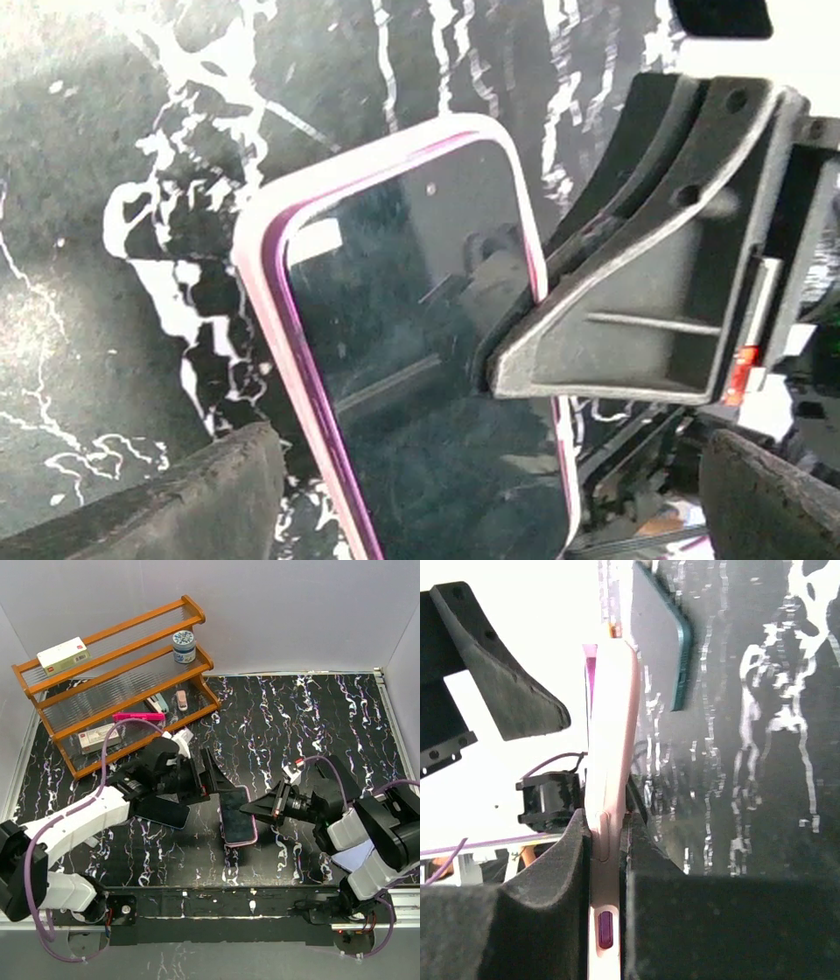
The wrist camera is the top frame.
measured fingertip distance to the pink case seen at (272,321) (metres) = 0.054
